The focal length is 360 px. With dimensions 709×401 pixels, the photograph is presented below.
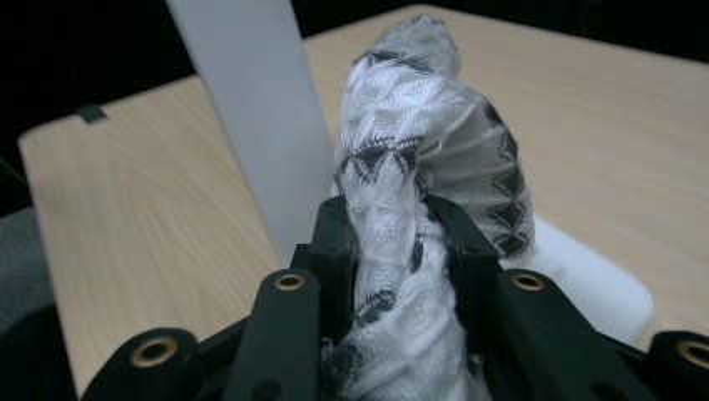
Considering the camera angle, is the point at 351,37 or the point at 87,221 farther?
the point at 351,37

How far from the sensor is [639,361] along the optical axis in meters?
0.061

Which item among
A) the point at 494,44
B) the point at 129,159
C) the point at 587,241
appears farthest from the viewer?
the point at 494,44

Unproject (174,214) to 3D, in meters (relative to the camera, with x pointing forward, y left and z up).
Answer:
(0.259, 0.128, -0.010)

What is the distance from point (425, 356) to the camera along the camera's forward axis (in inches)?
2.69

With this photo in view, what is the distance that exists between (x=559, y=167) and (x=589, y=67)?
0.690ft

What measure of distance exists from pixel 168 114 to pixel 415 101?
1.186ft

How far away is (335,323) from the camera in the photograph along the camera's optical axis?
78 millimetres

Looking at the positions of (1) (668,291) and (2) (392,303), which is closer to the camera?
(2) (392,303)

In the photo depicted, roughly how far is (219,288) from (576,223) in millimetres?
222

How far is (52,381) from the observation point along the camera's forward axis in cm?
23.5

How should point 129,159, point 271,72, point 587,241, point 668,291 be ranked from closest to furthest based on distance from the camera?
point 271,72
point 668,291
point 587,241
point 129,159

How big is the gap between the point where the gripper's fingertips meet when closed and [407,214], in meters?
0.030

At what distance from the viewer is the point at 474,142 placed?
9.4cm

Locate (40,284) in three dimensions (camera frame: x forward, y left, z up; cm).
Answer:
(102.3, 88.8, -24.1)

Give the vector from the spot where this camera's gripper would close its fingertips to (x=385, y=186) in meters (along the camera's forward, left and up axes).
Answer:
(-0.029, 0.002, 0.010)

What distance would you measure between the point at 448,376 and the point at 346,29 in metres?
0.568

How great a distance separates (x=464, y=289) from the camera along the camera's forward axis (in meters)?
0.077

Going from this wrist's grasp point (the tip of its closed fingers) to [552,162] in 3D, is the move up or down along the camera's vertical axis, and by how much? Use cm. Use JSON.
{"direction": "up", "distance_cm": 3.5}

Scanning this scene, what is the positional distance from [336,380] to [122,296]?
7.58 inches

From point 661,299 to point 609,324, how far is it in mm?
44

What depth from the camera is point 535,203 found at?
0.246 meters

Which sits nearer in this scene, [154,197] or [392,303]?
[392,303]

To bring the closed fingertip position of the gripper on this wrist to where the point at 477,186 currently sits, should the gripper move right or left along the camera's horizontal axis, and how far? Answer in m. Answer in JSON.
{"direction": "right", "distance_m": 0.029}

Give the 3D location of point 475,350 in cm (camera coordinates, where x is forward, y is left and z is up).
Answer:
(7.8, -2.6, -3.2)

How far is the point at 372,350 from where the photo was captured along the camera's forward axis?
0.067m

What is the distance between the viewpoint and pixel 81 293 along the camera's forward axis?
212mm
